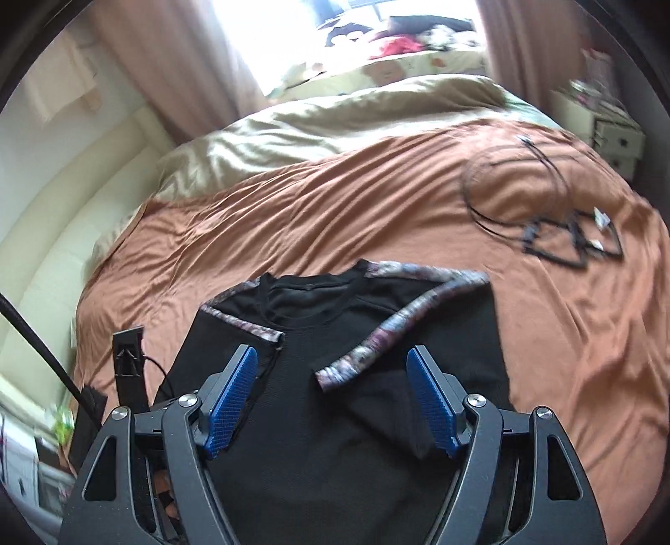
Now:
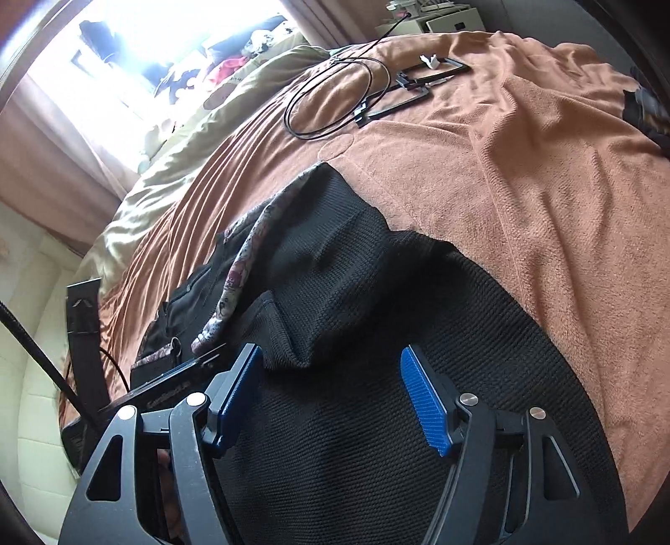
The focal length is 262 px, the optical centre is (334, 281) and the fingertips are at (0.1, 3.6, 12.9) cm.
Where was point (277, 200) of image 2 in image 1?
[442, 294]
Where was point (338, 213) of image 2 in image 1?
[479, 344]
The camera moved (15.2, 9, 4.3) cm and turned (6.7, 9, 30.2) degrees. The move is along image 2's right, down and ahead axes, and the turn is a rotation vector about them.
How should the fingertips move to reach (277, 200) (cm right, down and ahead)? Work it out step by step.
In image 1: (442, 294)
Lens distortion: too large to triangulate
Estimated depth ≈ 26.4 cm
Right of the camera ≈ -6.0 cm
Down from the camera ≈ -8.6 cm
From the fingertips = (right, down, depth) − fingertips = (-6.0, -8.6, 26.4) − (0.1, 3.6, 12.9) = (-6.1, -12.2, 13.5) cm
Between the fingers? no
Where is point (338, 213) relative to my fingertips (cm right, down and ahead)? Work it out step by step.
In image 1: (479, 344)
Lens distortion: too large to triangulate
Estimated depth ≈ 22.3 cm
Right of the camera ≈ 0.3 cm
Down from the camera ≈ -6.0 cm
From the fingertips = (right, down, depth) − fingertips = (0.3, -6.0, 22.3) − (0.1, 3.6, 12.9) = (0.2, -9.6, 9.4) cm
Between the fingers? no
